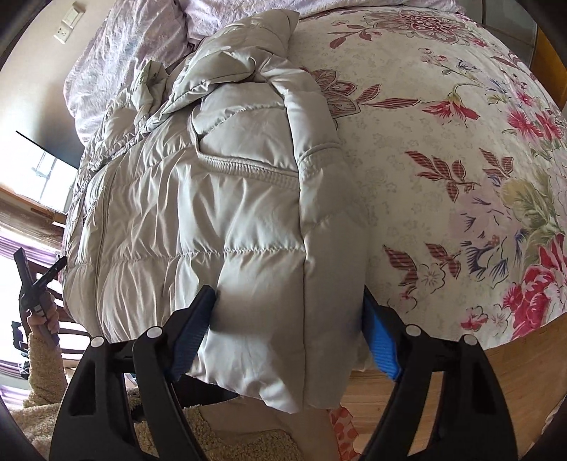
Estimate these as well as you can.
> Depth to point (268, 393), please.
9.3 cm
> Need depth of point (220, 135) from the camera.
14.1 cm
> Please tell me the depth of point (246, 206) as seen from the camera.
11.1 cm
